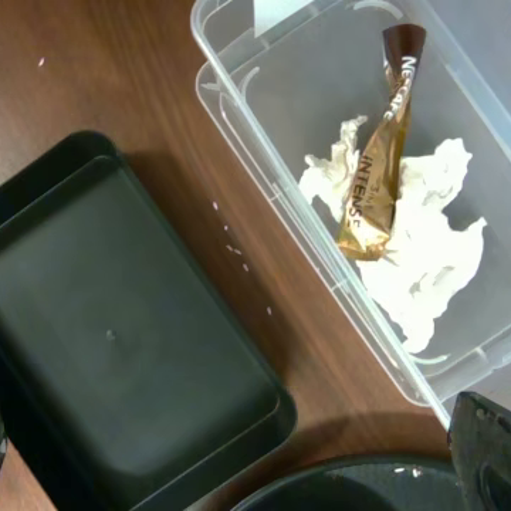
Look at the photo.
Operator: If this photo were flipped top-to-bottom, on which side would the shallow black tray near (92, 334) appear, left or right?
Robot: Left
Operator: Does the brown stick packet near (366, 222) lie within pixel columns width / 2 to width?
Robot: Yes
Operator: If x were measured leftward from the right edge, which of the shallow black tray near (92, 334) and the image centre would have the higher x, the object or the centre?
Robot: The object
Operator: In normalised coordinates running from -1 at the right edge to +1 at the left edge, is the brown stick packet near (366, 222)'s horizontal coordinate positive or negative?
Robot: Negative
